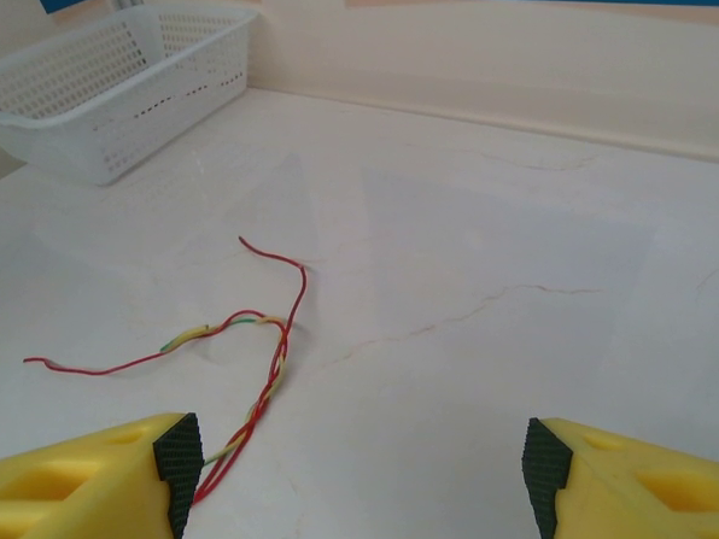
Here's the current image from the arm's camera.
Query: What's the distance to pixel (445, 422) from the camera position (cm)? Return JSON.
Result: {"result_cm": 30.1}
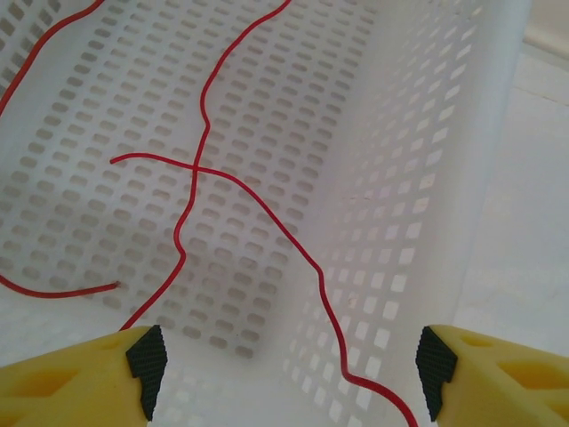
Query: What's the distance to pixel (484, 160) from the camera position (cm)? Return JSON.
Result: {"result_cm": 12.5}
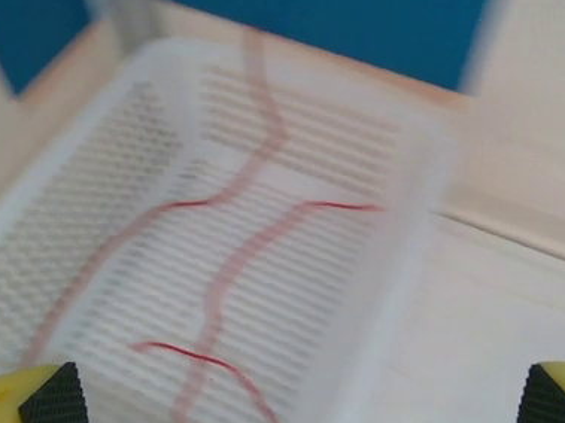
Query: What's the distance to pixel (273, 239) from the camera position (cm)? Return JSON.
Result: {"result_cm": 48.7}
